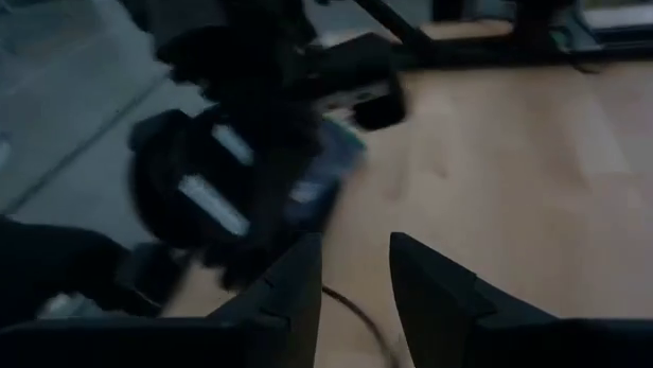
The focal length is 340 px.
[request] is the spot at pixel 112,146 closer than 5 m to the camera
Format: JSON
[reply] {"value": true}
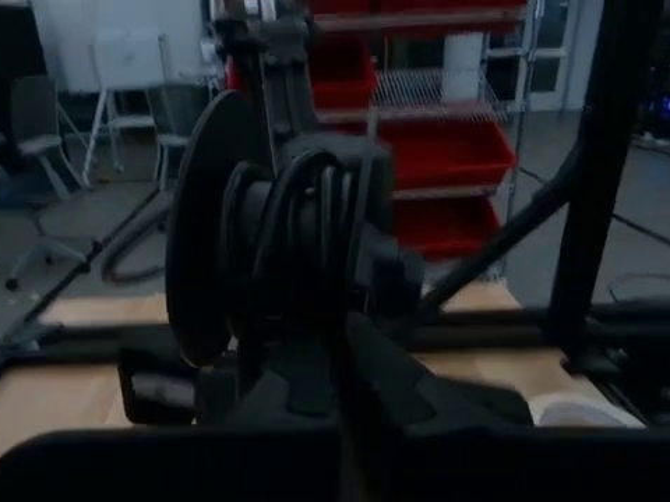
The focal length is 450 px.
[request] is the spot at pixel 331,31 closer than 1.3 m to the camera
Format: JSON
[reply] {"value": false}
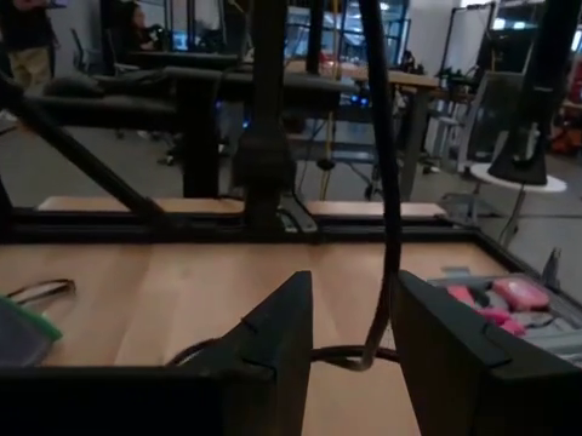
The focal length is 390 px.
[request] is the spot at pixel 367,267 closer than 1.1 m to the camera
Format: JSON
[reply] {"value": true}
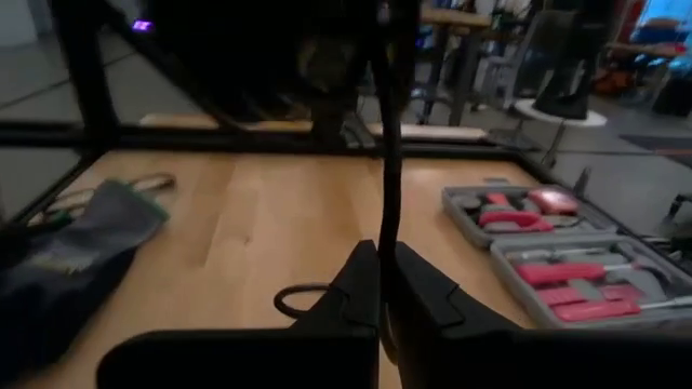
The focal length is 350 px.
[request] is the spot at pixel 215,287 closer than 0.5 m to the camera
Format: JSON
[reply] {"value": true}
